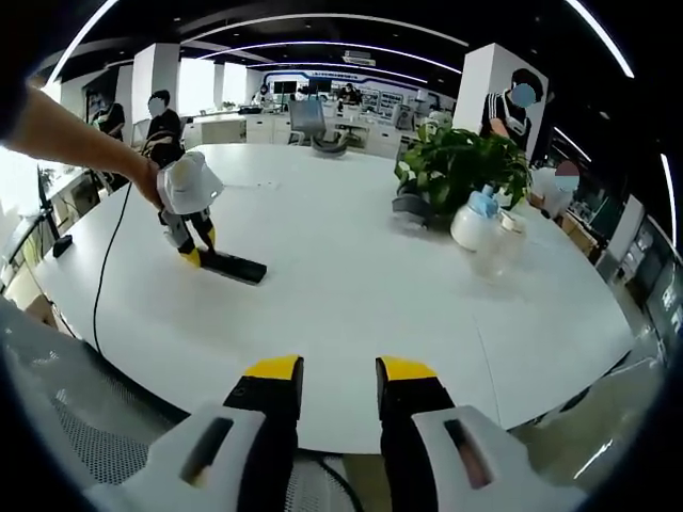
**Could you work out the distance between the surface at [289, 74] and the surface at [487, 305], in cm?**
616.8 cm.

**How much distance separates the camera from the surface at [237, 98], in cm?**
420.6 cm.

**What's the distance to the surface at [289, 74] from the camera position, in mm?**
4152 mm.

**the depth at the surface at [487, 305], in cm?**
36.2 cm.

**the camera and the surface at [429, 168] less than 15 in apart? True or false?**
False.

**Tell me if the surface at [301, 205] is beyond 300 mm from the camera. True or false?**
True.

